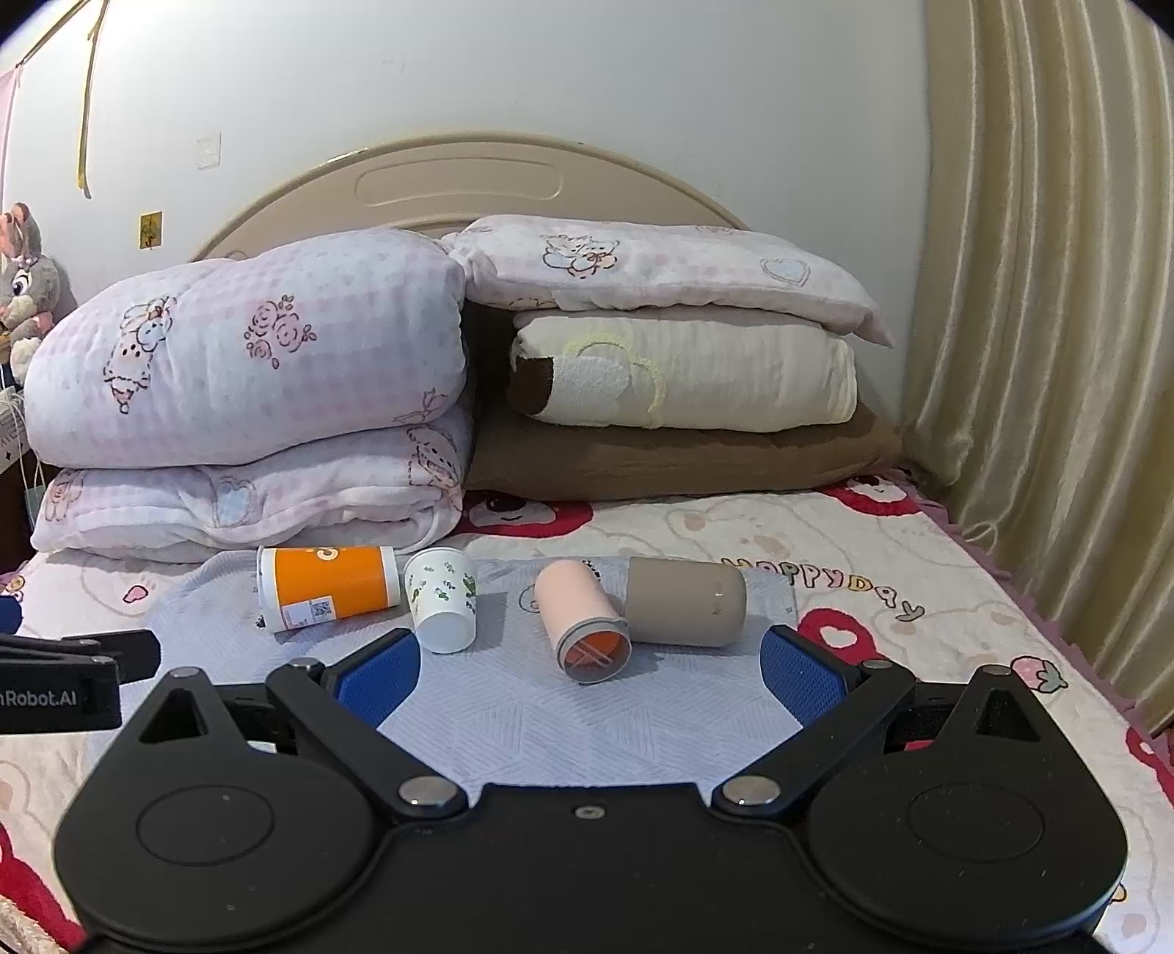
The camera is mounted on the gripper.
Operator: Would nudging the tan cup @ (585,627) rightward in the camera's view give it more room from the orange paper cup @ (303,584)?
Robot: Yes.
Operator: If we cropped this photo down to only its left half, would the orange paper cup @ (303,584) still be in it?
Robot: Yes.
